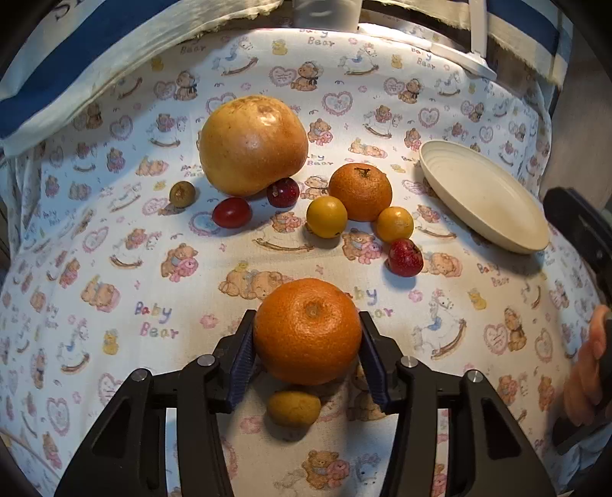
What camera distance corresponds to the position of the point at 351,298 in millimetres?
141

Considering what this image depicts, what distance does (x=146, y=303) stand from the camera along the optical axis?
0.129 meters

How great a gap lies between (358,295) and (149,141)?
11.00 inches

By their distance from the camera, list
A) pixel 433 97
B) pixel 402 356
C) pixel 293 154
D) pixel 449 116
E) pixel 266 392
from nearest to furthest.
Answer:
pixel 402 356, pixel 266 392, pixel 293 154, pixel 433 97, pixel 449 116

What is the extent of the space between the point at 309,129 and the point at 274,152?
0.449ft

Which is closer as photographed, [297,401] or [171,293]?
[297,401]

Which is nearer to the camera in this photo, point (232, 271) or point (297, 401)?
point (297, 401)

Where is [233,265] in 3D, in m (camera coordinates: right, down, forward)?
(-0.047, 0.007, 0.152)

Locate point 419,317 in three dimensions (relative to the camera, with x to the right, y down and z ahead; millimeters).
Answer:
(73, 40, 133)

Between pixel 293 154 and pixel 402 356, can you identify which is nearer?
pixel 402 356

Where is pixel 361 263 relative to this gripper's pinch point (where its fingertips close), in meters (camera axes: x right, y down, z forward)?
(0.039, -0.029, 0.026)

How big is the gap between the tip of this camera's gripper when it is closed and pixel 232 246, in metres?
0.073

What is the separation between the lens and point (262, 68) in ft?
0.598

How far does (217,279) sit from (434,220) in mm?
187

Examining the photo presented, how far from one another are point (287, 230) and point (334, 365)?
10.9cm

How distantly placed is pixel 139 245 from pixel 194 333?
9.7cm

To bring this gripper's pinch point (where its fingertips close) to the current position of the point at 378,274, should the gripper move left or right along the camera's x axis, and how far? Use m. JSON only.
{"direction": "right", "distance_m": 0.050}

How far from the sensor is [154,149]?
0.717 feet

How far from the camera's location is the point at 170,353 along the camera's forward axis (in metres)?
0.112

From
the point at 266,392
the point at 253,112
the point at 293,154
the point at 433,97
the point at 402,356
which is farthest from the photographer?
the point at 433,97

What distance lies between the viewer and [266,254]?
15.9 cm

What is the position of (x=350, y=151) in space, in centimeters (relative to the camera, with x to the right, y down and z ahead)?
(5.3, -12.2, 25.3)

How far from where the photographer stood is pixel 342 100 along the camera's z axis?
0.741 ft

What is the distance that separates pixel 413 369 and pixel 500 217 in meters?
0.240

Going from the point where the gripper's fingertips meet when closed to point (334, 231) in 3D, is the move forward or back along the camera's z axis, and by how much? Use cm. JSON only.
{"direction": "forward", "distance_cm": 2.7}

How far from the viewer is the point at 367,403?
10.2 centimetres

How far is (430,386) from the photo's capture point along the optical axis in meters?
0.060
